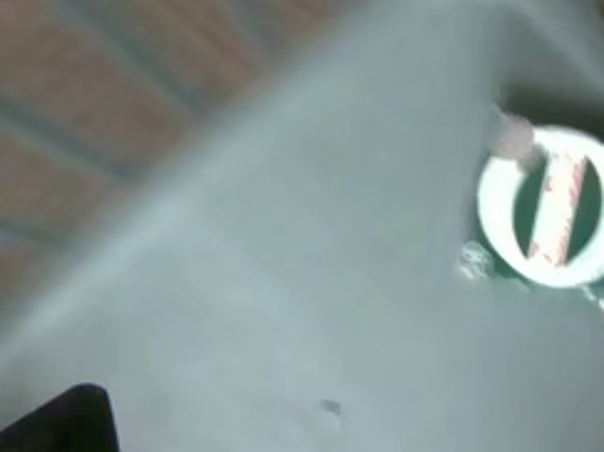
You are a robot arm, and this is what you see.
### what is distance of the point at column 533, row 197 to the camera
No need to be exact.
29 cm

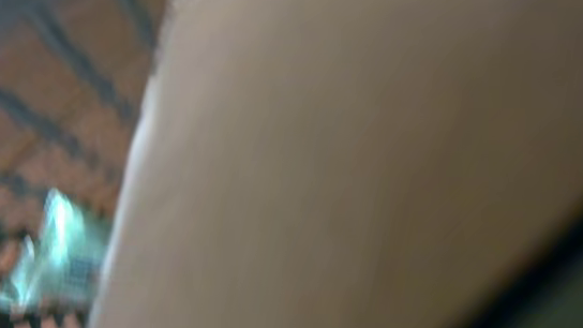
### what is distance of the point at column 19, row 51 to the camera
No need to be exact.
15 cm

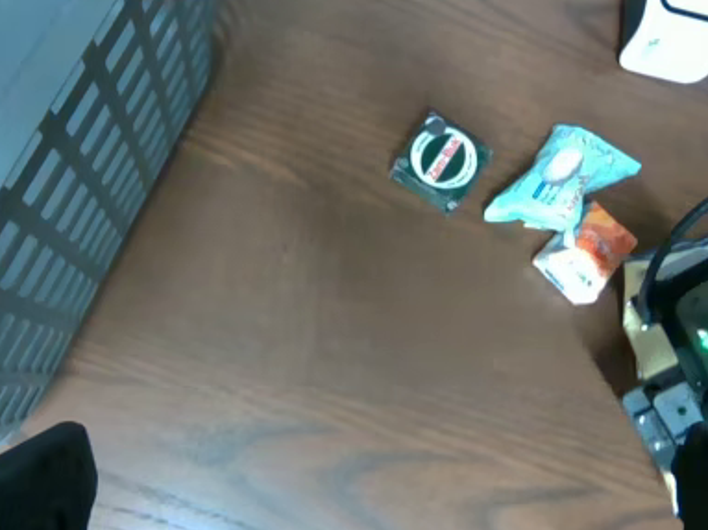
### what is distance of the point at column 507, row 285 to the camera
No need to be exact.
50 cm

